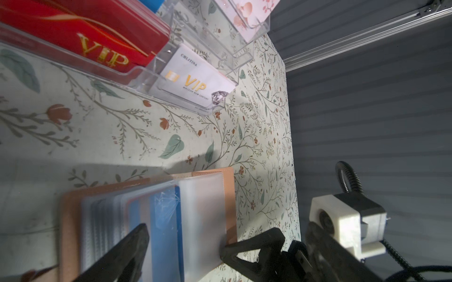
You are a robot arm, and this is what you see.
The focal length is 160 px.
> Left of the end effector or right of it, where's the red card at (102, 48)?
left
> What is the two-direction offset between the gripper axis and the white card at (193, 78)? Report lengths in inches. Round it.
left: 1 in; up: 3 in
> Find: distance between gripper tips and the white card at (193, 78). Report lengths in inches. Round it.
5 in
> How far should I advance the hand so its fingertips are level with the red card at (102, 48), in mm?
61 mm
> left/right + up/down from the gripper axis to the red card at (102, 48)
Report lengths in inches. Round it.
left: 3 in; up: 4 in
